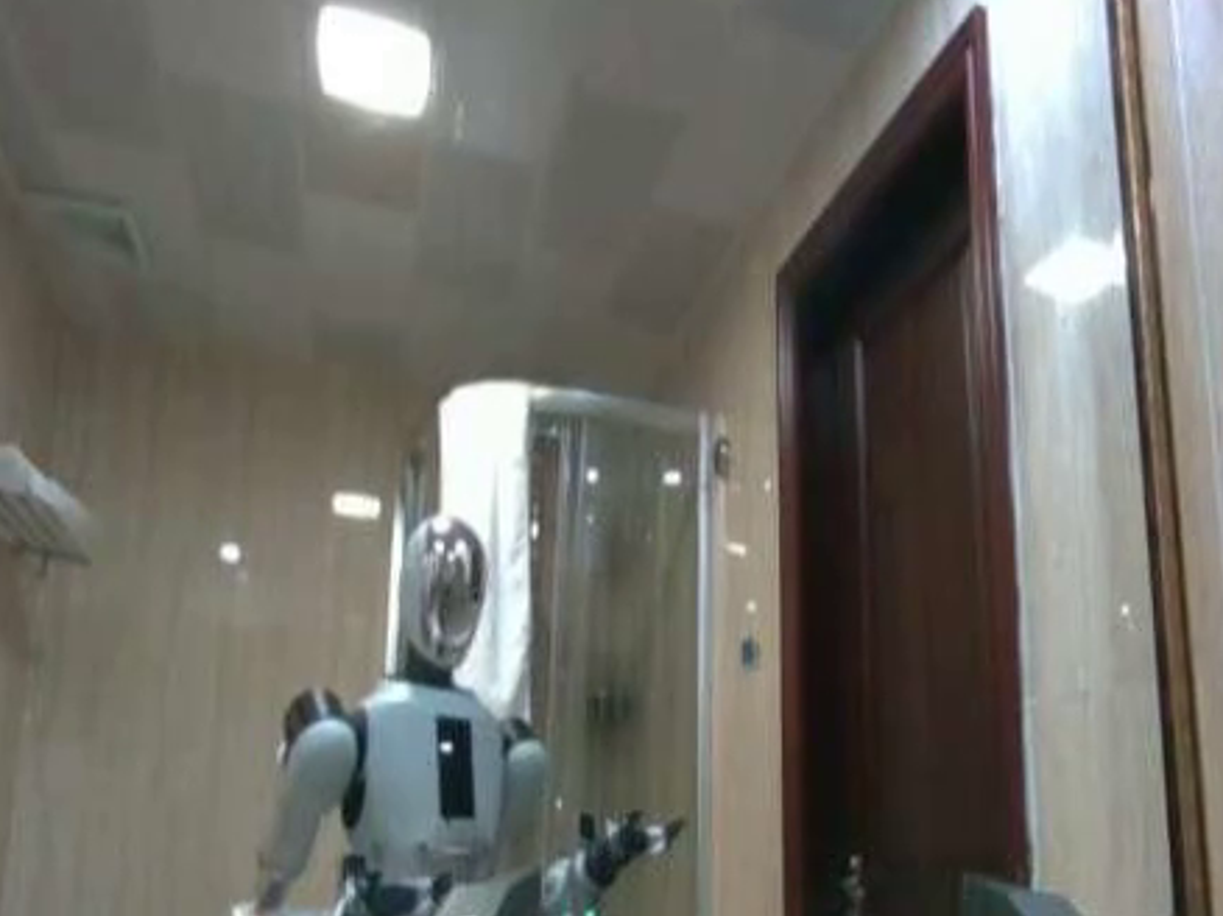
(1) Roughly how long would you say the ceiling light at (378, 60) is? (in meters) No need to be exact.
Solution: That's around 0.11 meters.
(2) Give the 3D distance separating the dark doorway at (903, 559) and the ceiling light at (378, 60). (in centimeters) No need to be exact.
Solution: roughly 110 centimeters
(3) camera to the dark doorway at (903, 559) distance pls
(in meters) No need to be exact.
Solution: Maybe 1.66 meters.
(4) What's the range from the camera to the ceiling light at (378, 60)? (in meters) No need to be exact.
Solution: Approximately 0.86 meters.
